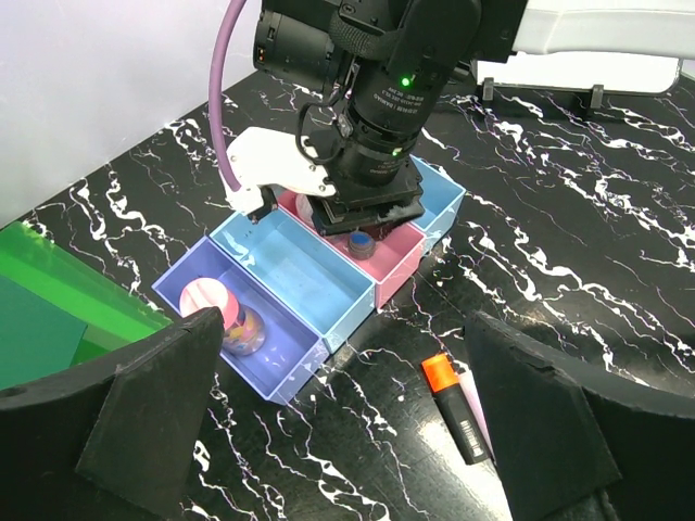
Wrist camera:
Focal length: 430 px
Q1. remaining gripper advance to the orange-capped black marker?
(A) 39mm
(B) 86mm
(C) 18mm
A1. (B) 86mm

Q2. Checking alignment with the orange-capped black marker: does the arm go left or right?
(A) right
(B) left
A2. (A) right

